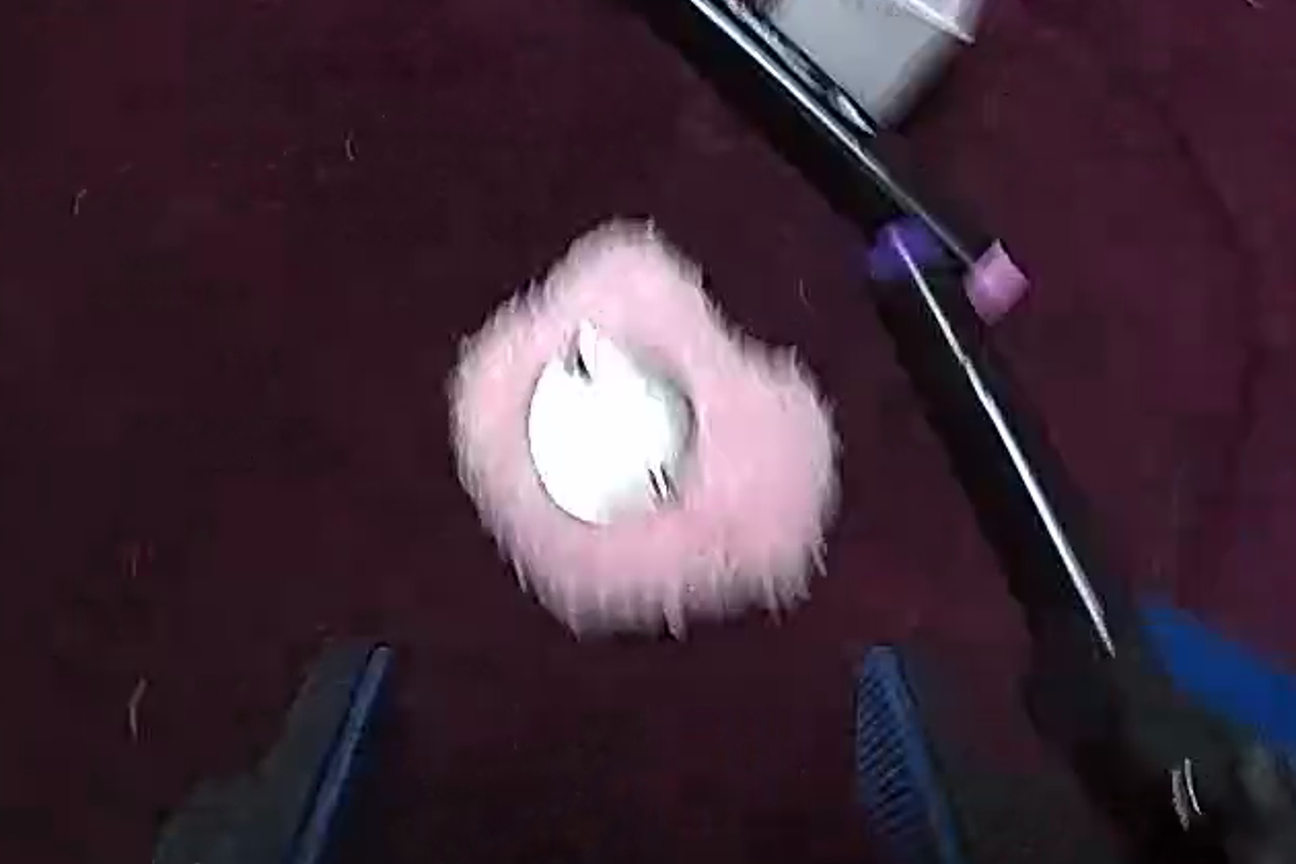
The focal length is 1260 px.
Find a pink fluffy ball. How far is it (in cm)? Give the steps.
Position in the image: (646, 426)
Endpoints: (499, 311), (791, 603)
Apparent span = √((791 - 499)² + (603 - 311)²) = 413 px
Actual span ≈ 6.1 cm
Distance = focal length · actual span / apparent span = 1260 · 6.1 / 413 = 18.6 cm
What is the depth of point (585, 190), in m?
0.225
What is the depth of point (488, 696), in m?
0.175
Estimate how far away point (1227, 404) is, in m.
0.260
